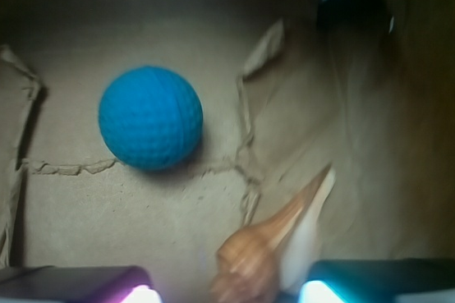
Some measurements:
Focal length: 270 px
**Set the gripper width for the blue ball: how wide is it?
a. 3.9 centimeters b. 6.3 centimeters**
a

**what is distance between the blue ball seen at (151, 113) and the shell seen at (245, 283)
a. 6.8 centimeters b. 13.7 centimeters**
a

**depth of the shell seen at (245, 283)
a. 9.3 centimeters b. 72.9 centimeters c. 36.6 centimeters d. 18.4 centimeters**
a

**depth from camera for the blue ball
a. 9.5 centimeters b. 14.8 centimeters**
a

